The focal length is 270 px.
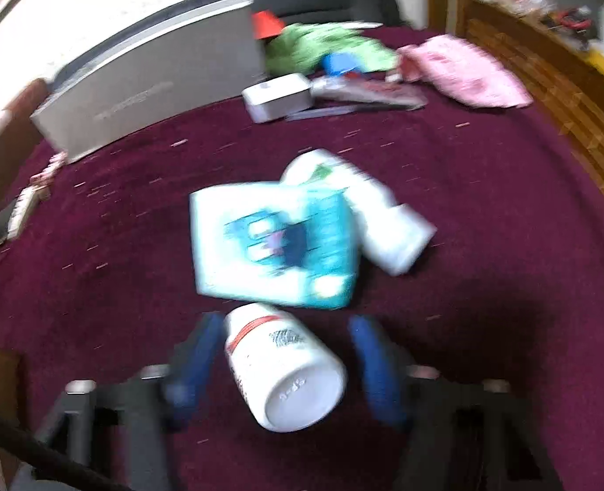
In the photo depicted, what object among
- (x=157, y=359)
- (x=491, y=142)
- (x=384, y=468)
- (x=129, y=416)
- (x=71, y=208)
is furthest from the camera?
(x=71, y=208)

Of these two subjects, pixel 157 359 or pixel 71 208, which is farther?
pixel 71 208

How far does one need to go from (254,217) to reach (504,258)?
0.495 feet

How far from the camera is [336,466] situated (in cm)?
9.5

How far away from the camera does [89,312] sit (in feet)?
0.484

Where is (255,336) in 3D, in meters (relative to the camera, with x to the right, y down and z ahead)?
(-0.018, 0.035, 0.099)

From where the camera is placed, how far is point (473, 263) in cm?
13.7

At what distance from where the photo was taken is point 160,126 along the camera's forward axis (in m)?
0.245

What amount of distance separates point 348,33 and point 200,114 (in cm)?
24.3

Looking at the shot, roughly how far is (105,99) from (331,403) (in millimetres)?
327

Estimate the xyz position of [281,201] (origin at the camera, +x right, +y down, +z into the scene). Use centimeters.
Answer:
(-0.9, -1.9, 11.7)

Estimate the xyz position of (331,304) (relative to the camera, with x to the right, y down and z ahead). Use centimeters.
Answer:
(1.4, 2.8, 12.6)

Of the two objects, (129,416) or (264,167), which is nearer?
(129,416)

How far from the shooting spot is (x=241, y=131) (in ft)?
0.719

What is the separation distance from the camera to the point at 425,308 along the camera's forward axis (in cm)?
12.9

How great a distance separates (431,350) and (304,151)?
159mm

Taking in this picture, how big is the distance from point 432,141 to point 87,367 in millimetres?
307

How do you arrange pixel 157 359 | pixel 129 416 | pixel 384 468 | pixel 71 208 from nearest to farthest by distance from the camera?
pixel 129 416 → pixel 384 468 → pixel 157 359 → pixel 71 208

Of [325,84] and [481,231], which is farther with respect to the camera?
[325,84]

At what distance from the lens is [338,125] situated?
20.9 centimetres

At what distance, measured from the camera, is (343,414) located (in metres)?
0.109

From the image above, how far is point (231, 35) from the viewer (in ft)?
0.611

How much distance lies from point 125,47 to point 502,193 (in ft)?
1.667
